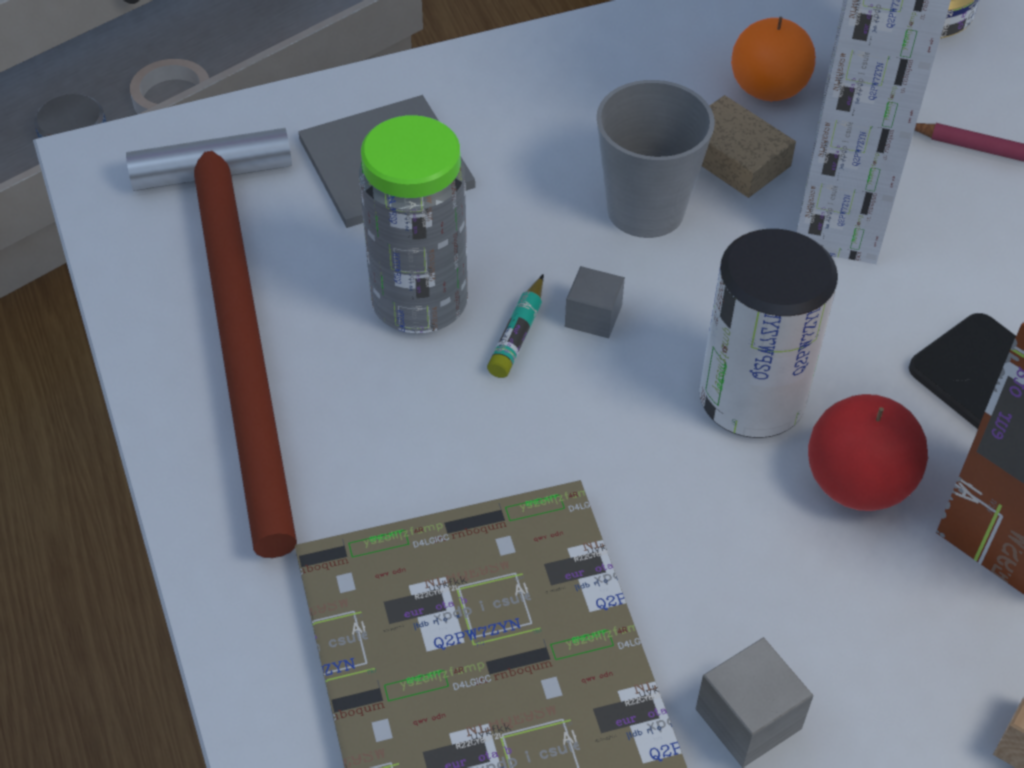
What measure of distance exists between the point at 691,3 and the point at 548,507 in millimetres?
493

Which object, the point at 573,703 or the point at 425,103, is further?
the point at 425,103

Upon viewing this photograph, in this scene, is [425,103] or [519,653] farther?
[425,103]

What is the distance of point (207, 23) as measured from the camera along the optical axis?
82.23 inches

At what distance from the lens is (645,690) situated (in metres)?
0.827

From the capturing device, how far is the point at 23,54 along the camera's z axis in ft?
5.669

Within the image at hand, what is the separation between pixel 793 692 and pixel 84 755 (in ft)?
3.579

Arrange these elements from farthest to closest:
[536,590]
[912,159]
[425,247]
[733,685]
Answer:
[912,159] → [425,247] → [536,590] → [733,685]

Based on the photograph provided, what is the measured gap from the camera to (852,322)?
100.5cm

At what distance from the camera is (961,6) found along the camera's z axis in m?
1.156

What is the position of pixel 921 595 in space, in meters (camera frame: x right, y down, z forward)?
(0.232, 0.120, 0.879)

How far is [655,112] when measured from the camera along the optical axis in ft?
3.407

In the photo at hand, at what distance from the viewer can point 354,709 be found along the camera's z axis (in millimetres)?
818

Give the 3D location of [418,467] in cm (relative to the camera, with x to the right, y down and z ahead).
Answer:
(-5.6, 5.0, 93.1)

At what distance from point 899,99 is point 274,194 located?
424 millimetres

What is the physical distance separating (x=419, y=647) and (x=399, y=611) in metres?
0.025

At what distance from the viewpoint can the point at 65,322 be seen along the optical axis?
80.65 inches
